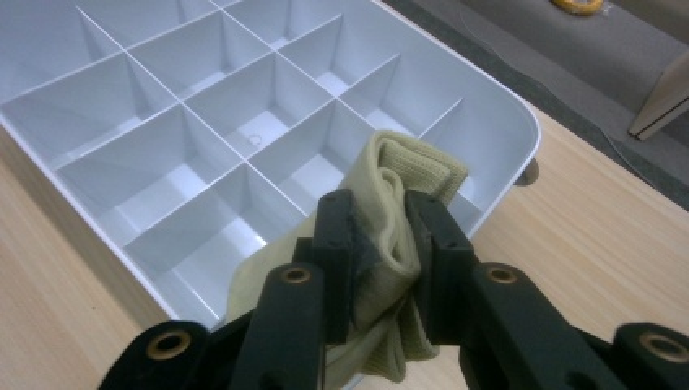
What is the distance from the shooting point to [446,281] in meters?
0.073

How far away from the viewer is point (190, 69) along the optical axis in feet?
0.932

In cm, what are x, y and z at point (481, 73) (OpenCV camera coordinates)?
(9.5, -8.3, 24.2)

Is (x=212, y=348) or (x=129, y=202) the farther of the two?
(x=129, y=202)

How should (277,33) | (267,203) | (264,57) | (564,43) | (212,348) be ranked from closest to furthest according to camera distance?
1. (212,348)
2. (267,203)
3. (264,57)
4. (277,33)
5. (564,43)

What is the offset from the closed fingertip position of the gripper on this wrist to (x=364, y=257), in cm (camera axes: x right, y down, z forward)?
(-0.4, 0.8, -2.8)

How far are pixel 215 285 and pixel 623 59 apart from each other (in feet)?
6.967

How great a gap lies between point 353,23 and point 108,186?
0.217 meters

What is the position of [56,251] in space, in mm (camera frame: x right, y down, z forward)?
(-182, 36, 222)

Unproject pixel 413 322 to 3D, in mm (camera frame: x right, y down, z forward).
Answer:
(18, 32, 89)

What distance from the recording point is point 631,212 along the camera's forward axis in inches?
12.17

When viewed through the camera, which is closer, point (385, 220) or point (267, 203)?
point (385, 220)

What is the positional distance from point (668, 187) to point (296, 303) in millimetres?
1731

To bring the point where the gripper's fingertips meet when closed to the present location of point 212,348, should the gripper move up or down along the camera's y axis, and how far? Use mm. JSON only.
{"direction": "down", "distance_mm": 19}

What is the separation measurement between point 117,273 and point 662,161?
1796mm

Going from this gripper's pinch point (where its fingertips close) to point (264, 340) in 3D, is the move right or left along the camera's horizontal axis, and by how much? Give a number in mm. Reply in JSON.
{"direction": "left", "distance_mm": 21}

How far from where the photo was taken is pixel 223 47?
294mm

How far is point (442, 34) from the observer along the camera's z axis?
154.4cm

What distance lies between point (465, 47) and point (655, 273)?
145.5cm

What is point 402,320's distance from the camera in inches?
3.61

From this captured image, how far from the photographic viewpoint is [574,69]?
5.132 ft

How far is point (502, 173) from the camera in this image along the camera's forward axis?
0.254 m

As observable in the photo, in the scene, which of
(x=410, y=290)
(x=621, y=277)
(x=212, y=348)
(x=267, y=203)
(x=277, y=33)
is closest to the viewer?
(x=212, y=348)

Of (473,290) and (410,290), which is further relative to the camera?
(410,290)

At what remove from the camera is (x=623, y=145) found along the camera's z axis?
137.3 centimetres

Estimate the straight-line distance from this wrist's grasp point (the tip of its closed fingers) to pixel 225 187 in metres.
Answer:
0.126

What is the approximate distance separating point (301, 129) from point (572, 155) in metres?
0.264
